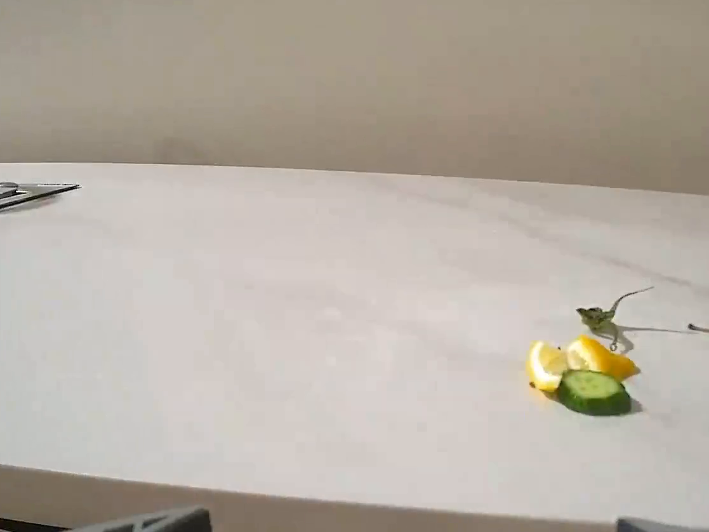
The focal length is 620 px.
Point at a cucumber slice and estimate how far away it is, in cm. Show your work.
Position in the image: (589, 392)
Opposite edges: (558, 388), (629, 397)
Apparent span = √((629 − 558)² + (397 − 388)²) = 72 px
Real span ≈ 2.7 cm
Depth = focal length × real span / apparent span = 620 × 2.7 / 72 = 23.2 cm
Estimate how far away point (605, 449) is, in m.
0.21
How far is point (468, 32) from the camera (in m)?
1.00
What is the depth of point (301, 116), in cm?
105.4
